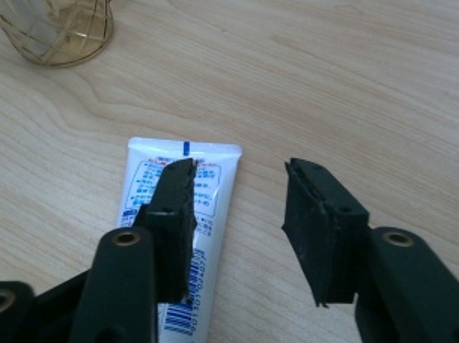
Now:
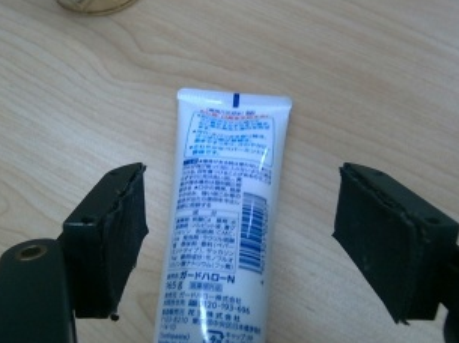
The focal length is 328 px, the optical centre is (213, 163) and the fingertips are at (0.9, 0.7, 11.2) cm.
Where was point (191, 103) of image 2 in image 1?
[142, 151]
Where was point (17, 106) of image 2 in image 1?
out of view
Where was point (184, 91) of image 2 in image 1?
[135, 139]
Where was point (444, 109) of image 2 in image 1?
[396, 153]
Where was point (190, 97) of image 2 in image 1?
[140, 145]
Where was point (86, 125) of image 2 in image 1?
[37, 175]
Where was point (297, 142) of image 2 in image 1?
[247, 189]
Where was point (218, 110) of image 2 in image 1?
[168, 159]
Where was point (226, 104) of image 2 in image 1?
[176, 152]
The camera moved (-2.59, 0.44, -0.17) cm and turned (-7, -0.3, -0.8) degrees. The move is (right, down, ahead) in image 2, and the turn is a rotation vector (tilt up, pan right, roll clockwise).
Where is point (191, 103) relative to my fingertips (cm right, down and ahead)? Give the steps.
In image 1: (142, 151)
Lens distortion: small
Corrected for the turn = (142, 151) rotated by (7, 0.3, 0.8) degrees = (143, 110)
Shift in x = 143 - 191 = -48 px
Pixels from centre = 143 - 213 = -70 px
Depth = (focal length × move right - pixels from centre × move ahead) / shift = (328 × (-2.59) - (-70) × (-0.17)) / (-48) = (-849.52 - 11.9) / (-48) = -861.42 / (-48) = 17.9 cm
Right of the camera = (x - centre x) × depth / focal length = (191 - 213) × 17.9 / 328 = -1.2 cm
Down from the camera = (y - centre y) × depth / focal length = (103 - 163) × 17.9 / 328 = -3.3 cm
Offset = (right, down, depth) - fingertips = (-1.2, -3.3, 17.9) - (0.9, 0.7, 11.2) = (-2.1, -4.0, 6.7) cm
Between the fingers? no
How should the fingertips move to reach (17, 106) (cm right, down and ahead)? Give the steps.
In image 1: out of view, so can't triangulate
Depth by eye ≈ 19.0 cm
Right of the camera = (x - centre x) × depth / focal length = (17 - 213) × 19.0 / 328 = -11.4 cm
Down from the camera = (y - centre y) × depth / focal length = (106 - 163) × 19.0 / 328 = -3.3 cm
Offset = (right, down, depth) - fingertips = (-11.4, -3.3, 19.0) - (0.9, 0.7, 11.2) = (-12.3, -4.0, 7.8) cm
Between the fingers? no
